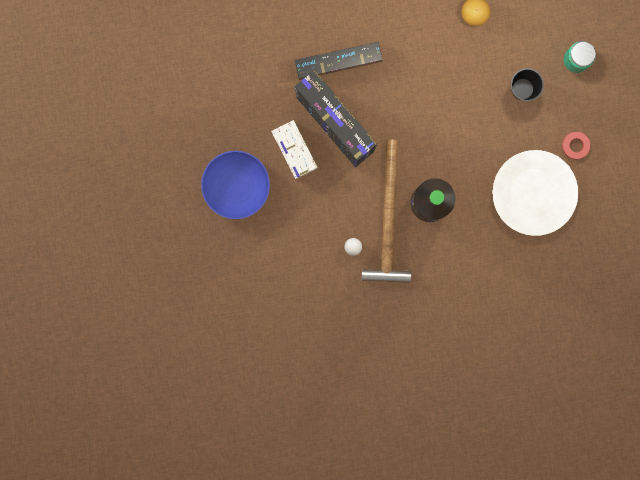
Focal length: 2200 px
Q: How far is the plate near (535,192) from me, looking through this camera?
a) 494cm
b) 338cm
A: a) 494cm
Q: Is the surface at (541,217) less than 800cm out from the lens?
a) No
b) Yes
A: b) Yes
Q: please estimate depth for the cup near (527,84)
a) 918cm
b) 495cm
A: b) 495cm
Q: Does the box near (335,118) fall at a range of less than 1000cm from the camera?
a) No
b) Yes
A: b) Yes
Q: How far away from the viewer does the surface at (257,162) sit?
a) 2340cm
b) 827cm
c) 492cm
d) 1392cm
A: c) 492cm
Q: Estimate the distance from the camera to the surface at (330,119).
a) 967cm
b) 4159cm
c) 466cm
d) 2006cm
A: c) 466cm
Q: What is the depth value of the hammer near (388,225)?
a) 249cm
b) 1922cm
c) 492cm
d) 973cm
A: c) 492cm
